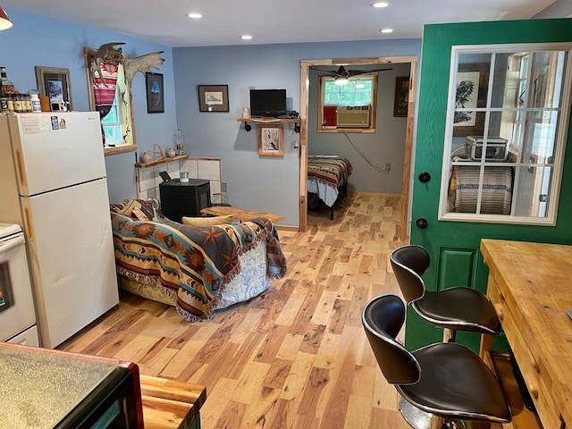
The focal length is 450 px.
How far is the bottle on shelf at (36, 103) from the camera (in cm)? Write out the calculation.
Opposite edges: (34, 93), (36, 111)
Physical span: about 11.4 cm
Apparent span = sqrt((36 - 34)^2 + (111 - 93)^2) = 18 px
Distance = focal length * physical span / apparent span = 450 * 11.4 / 18 = 285.0 cm
